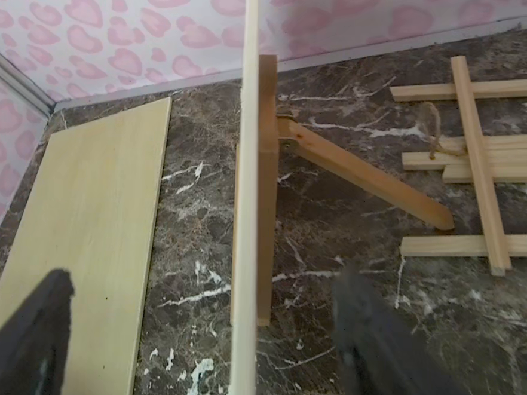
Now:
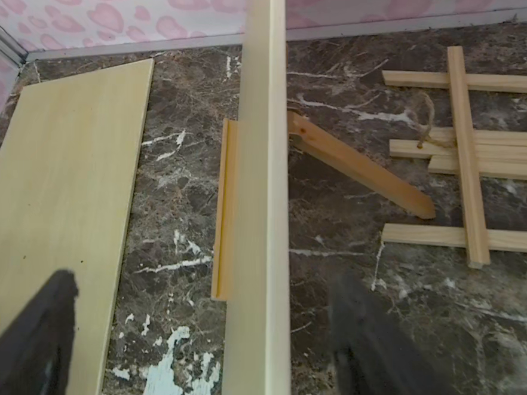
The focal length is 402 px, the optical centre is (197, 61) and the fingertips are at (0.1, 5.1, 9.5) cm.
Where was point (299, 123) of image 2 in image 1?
[294, 130]
